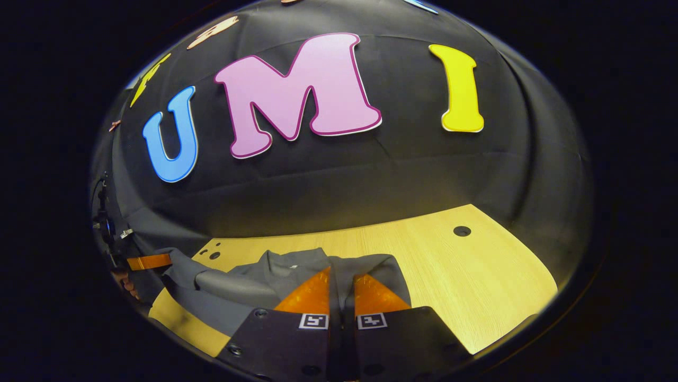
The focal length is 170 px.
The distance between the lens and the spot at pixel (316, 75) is 264 millimeters.
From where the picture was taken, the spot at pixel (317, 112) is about 311 millimeters away.
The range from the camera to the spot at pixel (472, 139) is 341 millimeters.
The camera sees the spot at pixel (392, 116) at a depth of 319 millimeters.
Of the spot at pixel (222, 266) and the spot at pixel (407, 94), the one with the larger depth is the spot at pixel (222, 266).
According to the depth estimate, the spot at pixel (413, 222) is 491 millimeters from the camera.
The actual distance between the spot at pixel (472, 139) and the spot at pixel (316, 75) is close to 434 millimeters.
